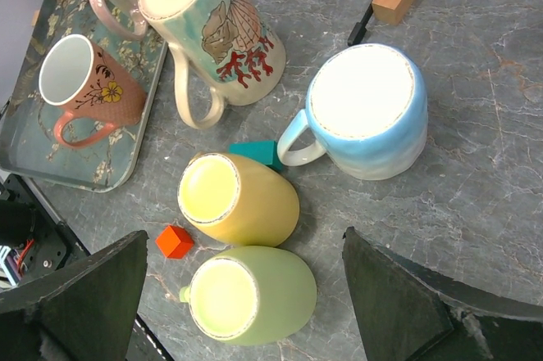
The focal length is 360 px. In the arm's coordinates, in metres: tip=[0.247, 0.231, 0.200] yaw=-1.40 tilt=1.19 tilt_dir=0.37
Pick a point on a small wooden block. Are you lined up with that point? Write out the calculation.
Small wooden block: pixel (174, 241)
Where the gripper would land, going straight down: (338, 264)
Error right in the image: about -0.164 m
Error up in the image: about 0.027 m
Image right, in the arm's axes = (cos(yaw), sin(yaw)) = (cos(-1.40), sin(-1.40)) = (0.170, -0.985)
Image up, in the arm's axes = (-sin(yaw), cos(yaw)) = (0.985, 0.170)
Move = error right * image right + error up * image up = -0.164 * (0.170, -0.985) + 0.027 * (0.985, 0.170) = (-0.001, 0.166) m
Goal = tip + move = (0.247, 0.231) + (-0.001, 0.166) = (0.246, 0.397) m
Length of the move = sqrt((-0.001)^2 + 0.166^2) = 0.166 m
Lined up (within 0.02 m)? 0.166 >= 0.02, so no
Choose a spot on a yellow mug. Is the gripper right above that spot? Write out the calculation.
Yellow mug: pixel (236, 198)
Where the gripper would land, going straight down: (338, 264)
Error right in the image: about -0.050 m
Error up in the image: about 0.043 m
Image right, in the arm's axes = (cos(yaw), sin(yaw)) = (cos(-1.40), sin(-1.40)) = (0.170, -0.985)
Image up, in the arm's axes = (-sin(yaw), cos(yaw)) = (0.985, 0.170)
Move = error right * image right + error up * image up = -0.050 * (0.170, -0.985) + 0.043 * (0.985, 0.170) = (0.034, 0.057) m
Goal = tip + move = (0.247, 0.231) + (0.034, 0.057) = (0.281, 0.288) m
Length of the move = sqrt(0.034^2 + 0.057^2) = 0.066 m
Lined up (within 0.02 m)? 0.066 >= 0.02, so no
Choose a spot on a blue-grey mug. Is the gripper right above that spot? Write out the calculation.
Blue-grey mug: pixel (364, 115)
Where the gripper would land, going straight down: (338, 264)
Error right in the image: about 0.042 m
Error up in the image: about 0.094 m
Image right, in the arm's axes = (cos(yaw), sin(yaw)) = (cos(-1.40), sin(-1.40)) = (0.170, -0.985)
Image up, in the arm's axes = (-sin(yaw), cos(yaw)) = (0.985, 0.170)
Move = error right * image right + error up * image up = 0.042 * (0.170, -0.985) + 0.094 * (0.985, 0.170) = (0.100, -0.025) m
Goal = tip + move = (0.247, 0.231) + (0.100, -0.025) = (0.347, 0.206) m
Length of the move = sqrt(0.100^2 + (-0.025)^2) = 0.103 m
Lined up (within 0.02 m)? 0.103 >= 0.02, so no
